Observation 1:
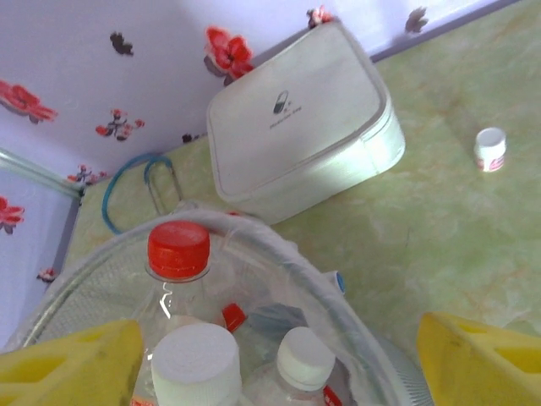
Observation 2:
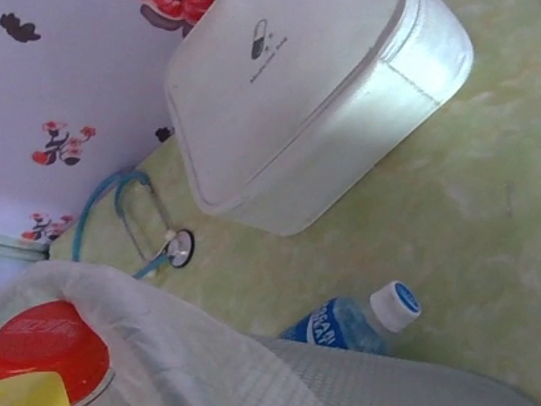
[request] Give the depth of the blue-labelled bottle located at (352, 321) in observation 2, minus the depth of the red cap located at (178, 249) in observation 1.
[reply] 206mm.
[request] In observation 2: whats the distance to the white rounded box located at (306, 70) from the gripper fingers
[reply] 335mm.
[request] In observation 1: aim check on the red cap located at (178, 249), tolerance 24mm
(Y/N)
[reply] N.
